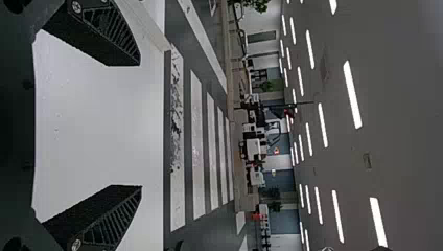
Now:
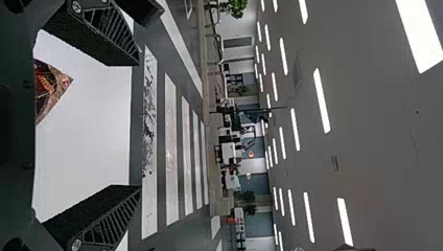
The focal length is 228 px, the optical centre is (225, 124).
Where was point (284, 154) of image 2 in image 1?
[311, 150]
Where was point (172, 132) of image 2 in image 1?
[198, 128]
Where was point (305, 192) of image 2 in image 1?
[333, 191]
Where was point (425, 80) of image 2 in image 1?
out of view
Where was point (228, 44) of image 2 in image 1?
[252, 39]
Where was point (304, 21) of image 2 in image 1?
[333, 11]
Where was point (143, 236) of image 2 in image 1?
[172, 229]
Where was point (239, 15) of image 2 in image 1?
[263, 8]
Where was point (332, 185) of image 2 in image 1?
[364, 184]
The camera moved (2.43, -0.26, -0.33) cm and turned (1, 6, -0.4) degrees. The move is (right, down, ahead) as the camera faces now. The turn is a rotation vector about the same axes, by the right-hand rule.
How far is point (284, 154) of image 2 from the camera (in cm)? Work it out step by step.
Match in image 1: (311, 150)
Lens distortion: small
Corrected for the turn = (311, 150) rotated by (-1, -6, 0.4) degrees = (285, 154)
Shift in x = 285 - 284 = 1 px, too small to triangulate
Depth by eye: about 867.1 cm
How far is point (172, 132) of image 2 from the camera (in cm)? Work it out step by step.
Match in image 1: (198, 128)
Lens distortion: small
Corrected for the turn = (198, 128) rotated by (-1, -6, 0.4) degrees = (173, 132)
Shift in x = 173 - 172 = 1 px, too small to triangulate
Depth by eye: about 367.7 cm
